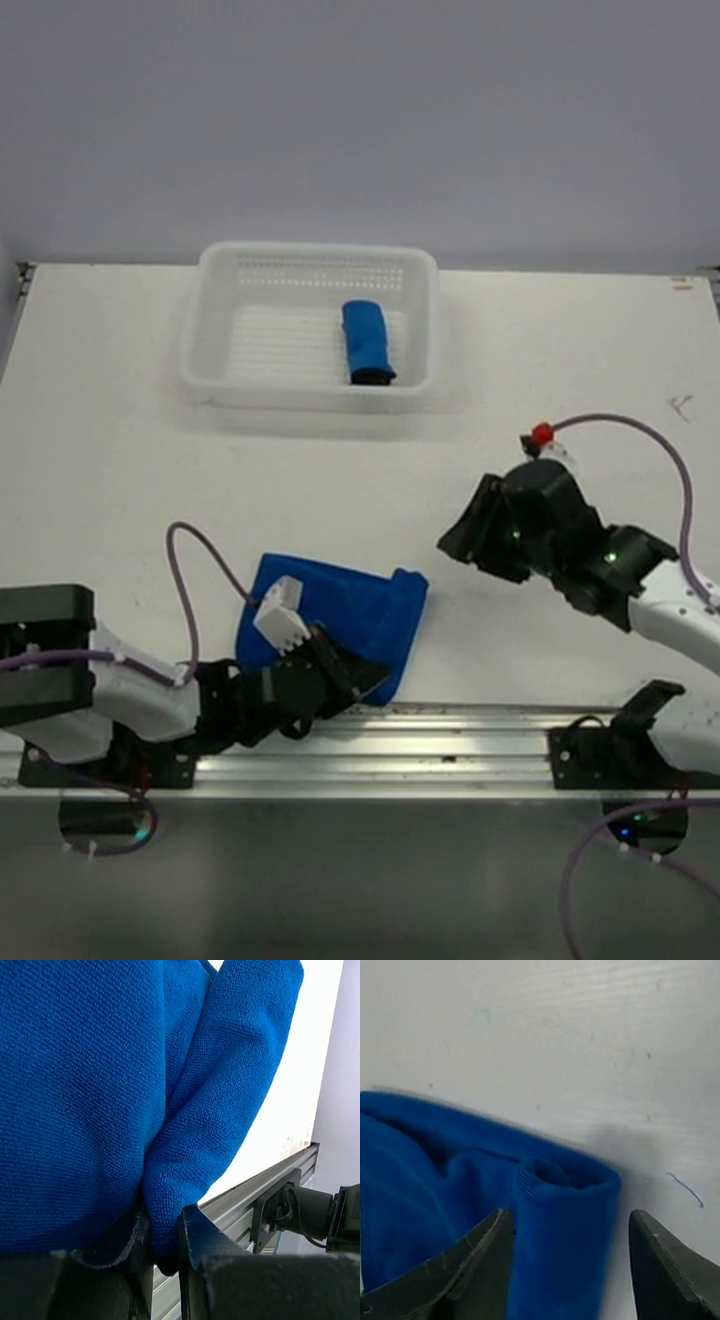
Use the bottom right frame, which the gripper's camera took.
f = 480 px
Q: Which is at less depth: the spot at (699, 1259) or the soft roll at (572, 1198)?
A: spot at (699, 1259)
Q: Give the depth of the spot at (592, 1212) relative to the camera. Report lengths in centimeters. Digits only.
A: 22.0
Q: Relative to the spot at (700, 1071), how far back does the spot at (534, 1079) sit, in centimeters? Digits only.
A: 5.7
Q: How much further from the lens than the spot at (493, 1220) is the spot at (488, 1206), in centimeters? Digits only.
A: 15.0
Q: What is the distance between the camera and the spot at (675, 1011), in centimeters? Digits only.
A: 21.5
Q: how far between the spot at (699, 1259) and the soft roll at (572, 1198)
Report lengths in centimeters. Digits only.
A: 12.0
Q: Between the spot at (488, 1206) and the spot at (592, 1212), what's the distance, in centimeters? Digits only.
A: 8.4
